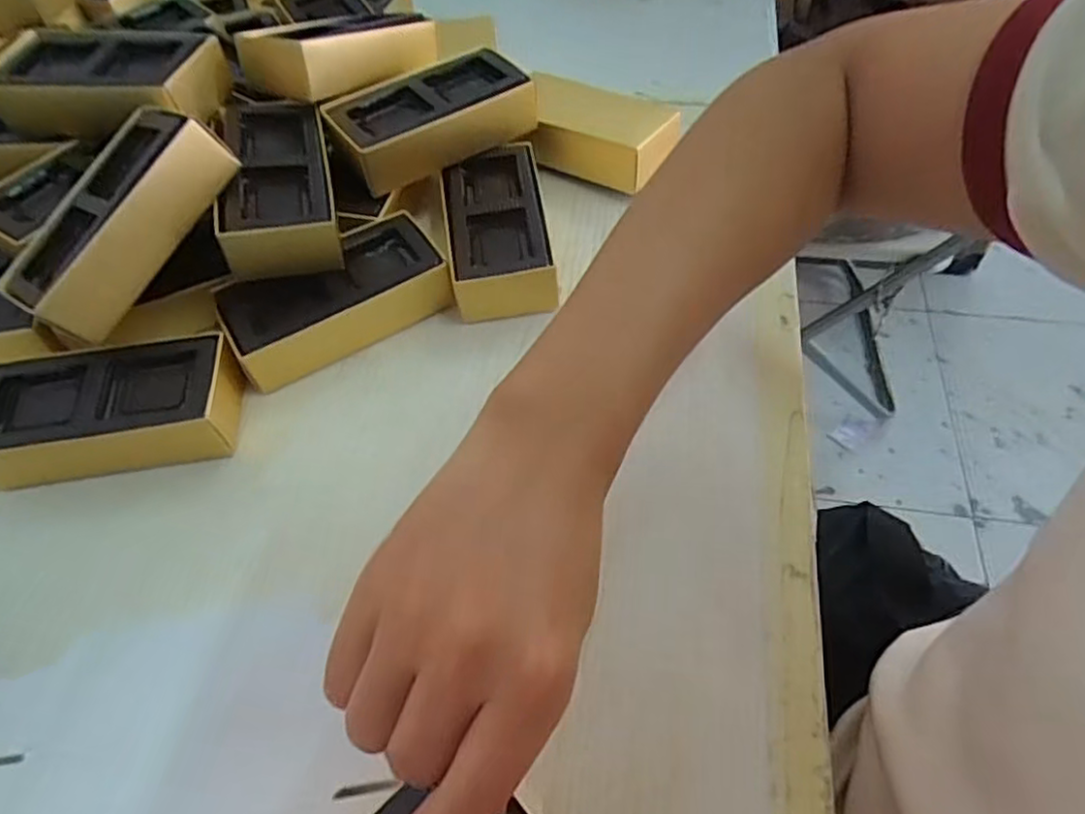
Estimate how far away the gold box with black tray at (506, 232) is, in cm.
38.3
